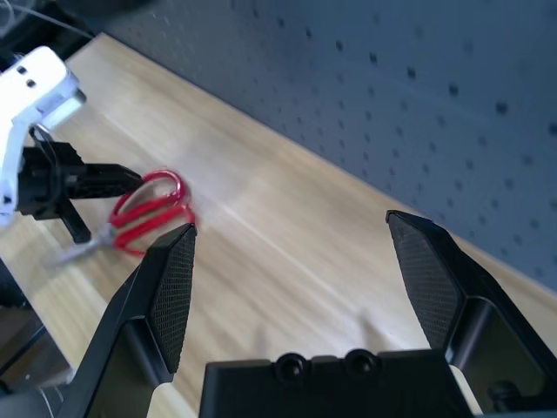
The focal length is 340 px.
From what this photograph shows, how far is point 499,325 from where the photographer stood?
0.073 metres

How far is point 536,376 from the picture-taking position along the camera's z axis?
0.209 ft

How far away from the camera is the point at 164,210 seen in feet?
1.207

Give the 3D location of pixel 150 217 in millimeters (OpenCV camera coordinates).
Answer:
(-132, 9, 368)

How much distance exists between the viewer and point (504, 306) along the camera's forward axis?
2.95 inches

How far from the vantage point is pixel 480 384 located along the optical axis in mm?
80

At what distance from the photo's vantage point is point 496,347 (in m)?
0.075

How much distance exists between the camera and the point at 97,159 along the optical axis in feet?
1.372

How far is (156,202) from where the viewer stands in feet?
1.205

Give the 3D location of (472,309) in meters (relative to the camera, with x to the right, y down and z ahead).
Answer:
(0.046, 0.023, 0.079)

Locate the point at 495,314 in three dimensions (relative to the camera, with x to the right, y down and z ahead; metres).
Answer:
(0.049, 0.023, 0.075)

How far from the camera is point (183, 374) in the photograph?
0.948 ft
